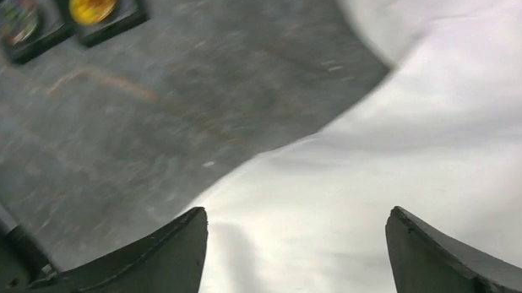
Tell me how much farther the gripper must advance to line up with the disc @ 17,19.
Roughly 0.247 m.

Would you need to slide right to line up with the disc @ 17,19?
No.

